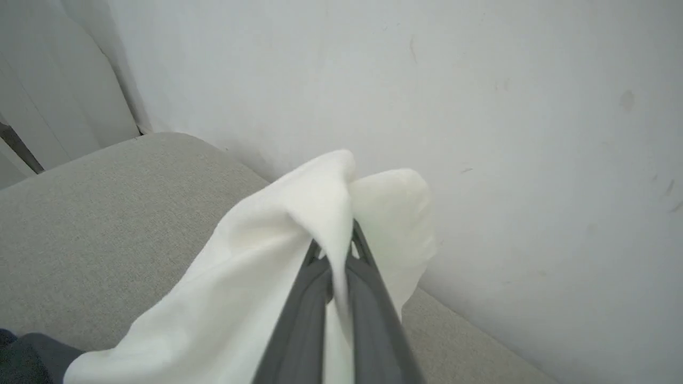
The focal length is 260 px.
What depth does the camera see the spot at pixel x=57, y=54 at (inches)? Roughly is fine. ~26 inches
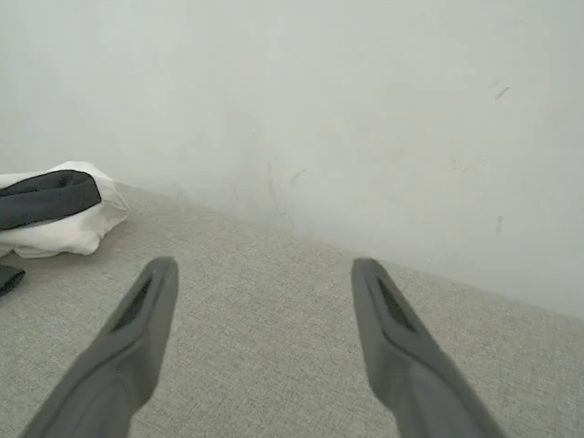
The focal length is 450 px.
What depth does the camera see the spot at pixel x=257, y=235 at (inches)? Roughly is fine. ~17 inches
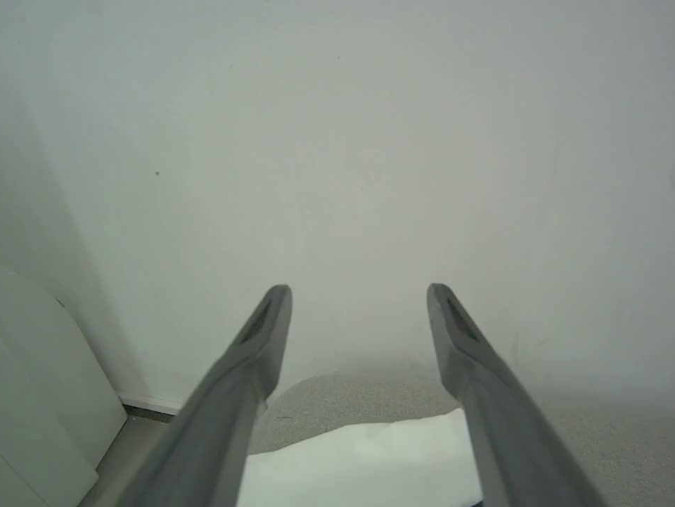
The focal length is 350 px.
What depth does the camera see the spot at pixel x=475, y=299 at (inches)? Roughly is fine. ~18 inches
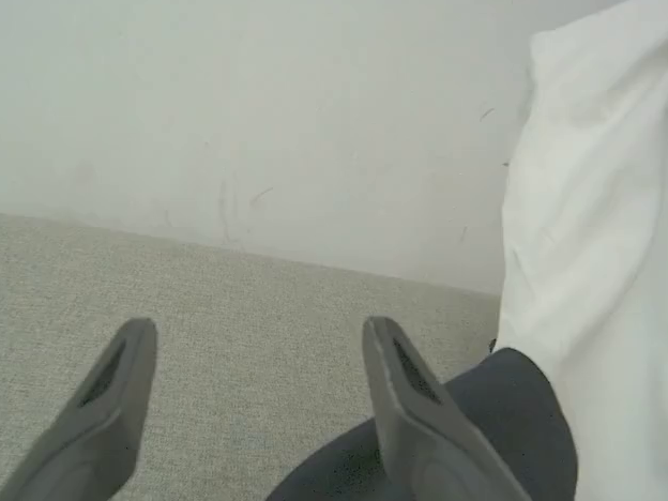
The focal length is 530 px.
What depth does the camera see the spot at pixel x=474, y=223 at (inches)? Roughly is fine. ~24 inches
